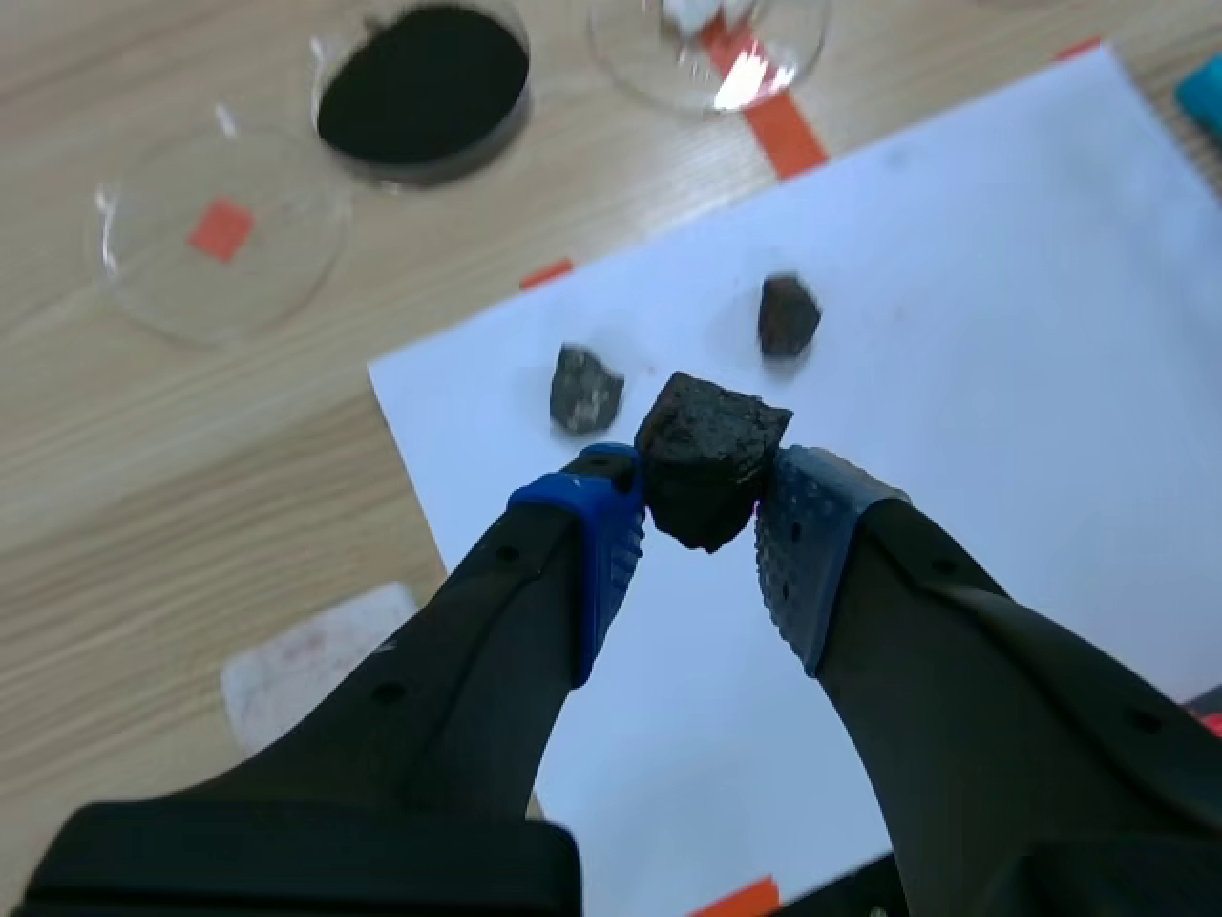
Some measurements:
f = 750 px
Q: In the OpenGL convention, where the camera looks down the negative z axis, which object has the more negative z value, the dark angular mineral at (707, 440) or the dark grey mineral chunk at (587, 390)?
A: the dark grey mineral chunk
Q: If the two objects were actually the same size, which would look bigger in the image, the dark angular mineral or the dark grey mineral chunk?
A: the dark angular mineral
